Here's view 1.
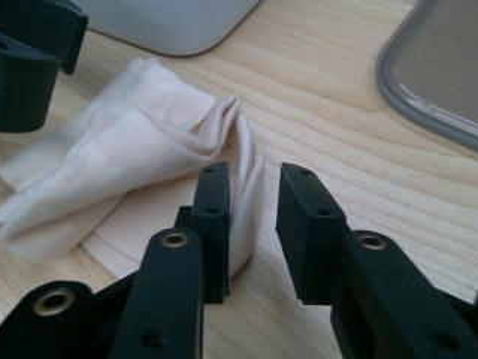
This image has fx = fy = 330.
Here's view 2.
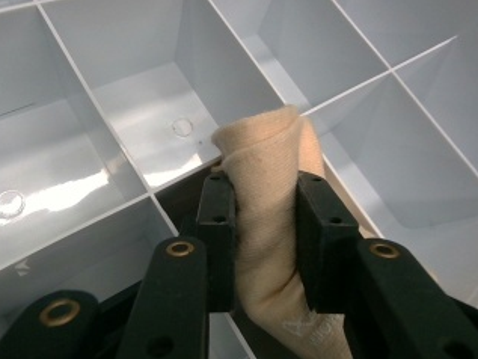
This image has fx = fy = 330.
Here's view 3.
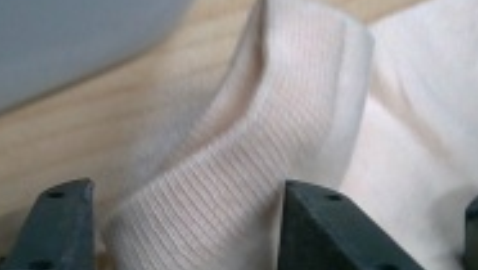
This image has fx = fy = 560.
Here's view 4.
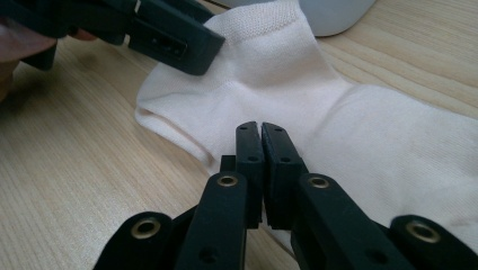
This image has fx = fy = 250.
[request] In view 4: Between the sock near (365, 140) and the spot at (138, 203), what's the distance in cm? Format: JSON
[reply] {"answer_cm": 10.5}
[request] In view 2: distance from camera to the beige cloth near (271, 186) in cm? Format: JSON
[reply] {"answer_cm": 8.8}
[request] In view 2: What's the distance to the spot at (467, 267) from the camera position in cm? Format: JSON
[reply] {"answer_cm": 11.3}
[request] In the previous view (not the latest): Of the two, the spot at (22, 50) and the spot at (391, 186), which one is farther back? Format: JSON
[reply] {"answer": "spot at (391, 186)"}
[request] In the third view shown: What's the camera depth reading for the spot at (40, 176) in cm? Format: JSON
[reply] {"answer_cm": 11.5}
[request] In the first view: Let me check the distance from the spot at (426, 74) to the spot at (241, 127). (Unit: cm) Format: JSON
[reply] {"answer_cm": 10.8}
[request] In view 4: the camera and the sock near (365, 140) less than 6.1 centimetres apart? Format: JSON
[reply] {"answer": false}
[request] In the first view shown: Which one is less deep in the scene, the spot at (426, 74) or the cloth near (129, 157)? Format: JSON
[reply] {"answer": "cloth near (129, 157)"}
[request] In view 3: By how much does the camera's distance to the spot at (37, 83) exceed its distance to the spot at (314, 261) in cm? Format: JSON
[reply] {"answer_cm": 3.3}
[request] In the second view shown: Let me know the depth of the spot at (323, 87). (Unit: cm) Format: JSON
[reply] {"answer_cm": 18.7}
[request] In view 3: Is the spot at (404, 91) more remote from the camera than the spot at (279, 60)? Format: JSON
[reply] {"answer": true}
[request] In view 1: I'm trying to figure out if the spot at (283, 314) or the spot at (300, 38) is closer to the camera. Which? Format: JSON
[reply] {"answer": "spot at (283, 314)"}
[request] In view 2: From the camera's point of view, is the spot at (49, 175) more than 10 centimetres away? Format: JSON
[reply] {"answer": true}
